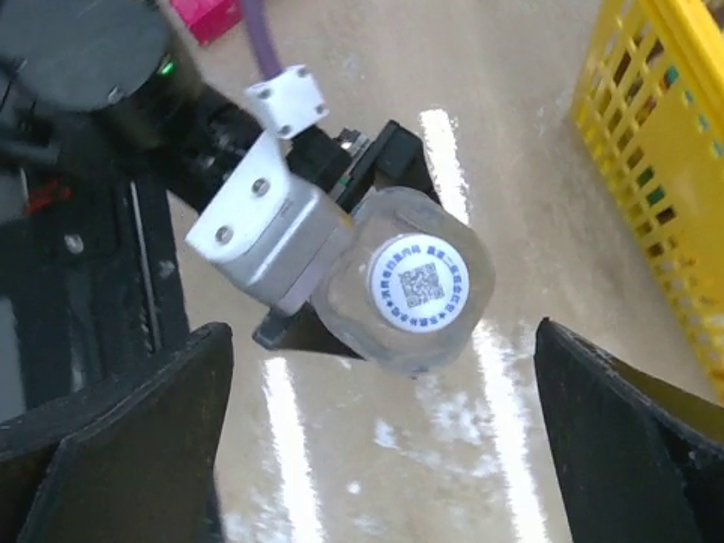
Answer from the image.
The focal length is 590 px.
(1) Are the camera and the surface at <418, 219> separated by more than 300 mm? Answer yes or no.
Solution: no
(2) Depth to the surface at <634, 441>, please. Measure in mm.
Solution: 86
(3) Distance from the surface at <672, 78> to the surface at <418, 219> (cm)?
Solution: 19.7
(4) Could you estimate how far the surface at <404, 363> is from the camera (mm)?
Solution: 225
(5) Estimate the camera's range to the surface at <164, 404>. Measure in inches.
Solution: 4.1
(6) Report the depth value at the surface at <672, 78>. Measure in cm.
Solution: 31.1
